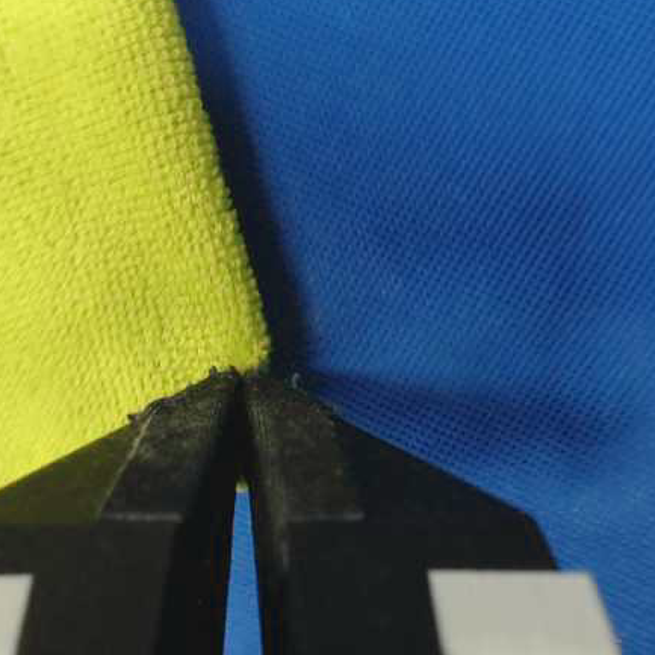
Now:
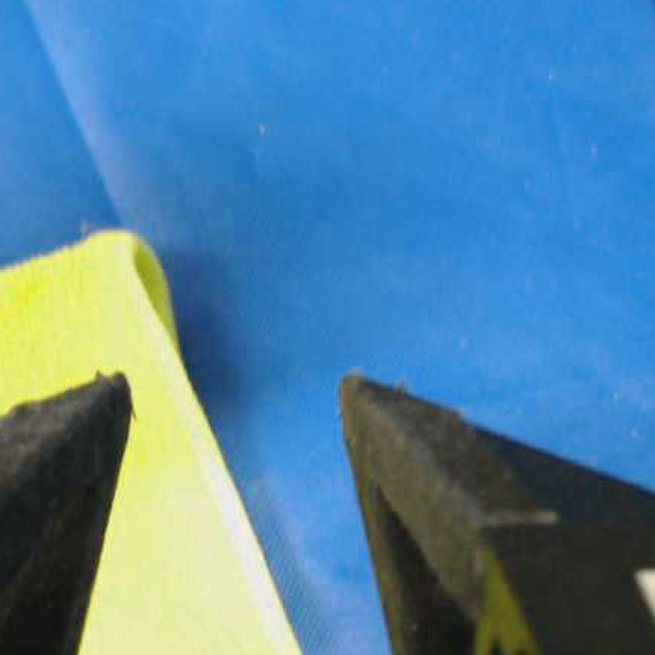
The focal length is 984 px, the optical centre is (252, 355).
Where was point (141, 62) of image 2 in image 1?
out of view
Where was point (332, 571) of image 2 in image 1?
out of view
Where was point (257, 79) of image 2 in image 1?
out of view
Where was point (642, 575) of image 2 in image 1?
on the gripper
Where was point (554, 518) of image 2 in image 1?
on the gripper
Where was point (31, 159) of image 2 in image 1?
out of view
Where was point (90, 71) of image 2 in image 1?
out of view
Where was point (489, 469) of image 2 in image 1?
on the gripper
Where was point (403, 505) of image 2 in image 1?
on the gripper
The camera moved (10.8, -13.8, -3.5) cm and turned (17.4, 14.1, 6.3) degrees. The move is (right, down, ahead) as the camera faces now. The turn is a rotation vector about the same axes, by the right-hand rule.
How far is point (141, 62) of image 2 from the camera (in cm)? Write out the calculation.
Same point in image 1: out of view, so can't triangulate
Depth ≈ 28.0 cm
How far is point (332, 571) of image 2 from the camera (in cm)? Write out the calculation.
Same point in image 1: out of view, so can't triangulate
Depth ≈ 25.5 cm
